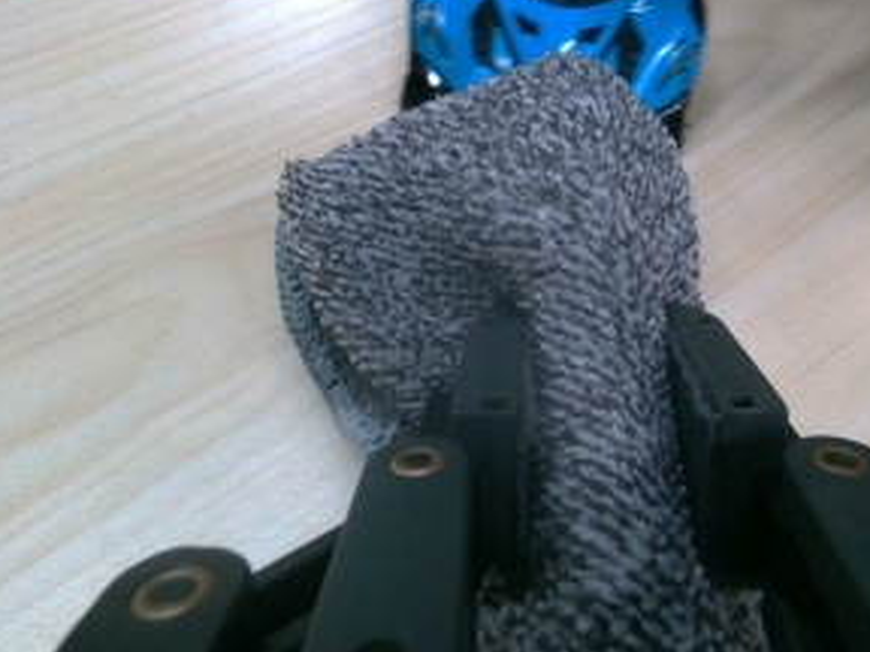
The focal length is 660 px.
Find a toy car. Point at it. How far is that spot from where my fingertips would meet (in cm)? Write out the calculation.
Where the fingertips would meet: pixel (584, 360), depth ≈ 11.4 cm
Toy car: pixel (509, 7), depth ≈ 14.5 cm
Forward = object depth − fingertip depth = 14.5 − 11.4 = 3.1 cm
Right of the fingertips ≈ -1.4 cm
Down from the fingertips ≈ -7.6 cm
Straight-line distance = √(forward² + right² + down²) = √(3.1² + (-1.4)² + (-7.6)²) = 8.3 cm
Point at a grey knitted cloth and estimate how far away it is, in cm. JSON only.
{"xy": [509, 197], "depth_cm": 8.5}
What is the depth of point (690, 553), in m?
0.07
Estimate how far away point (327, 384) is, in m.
0.11
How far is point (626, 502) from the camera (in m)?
0.07
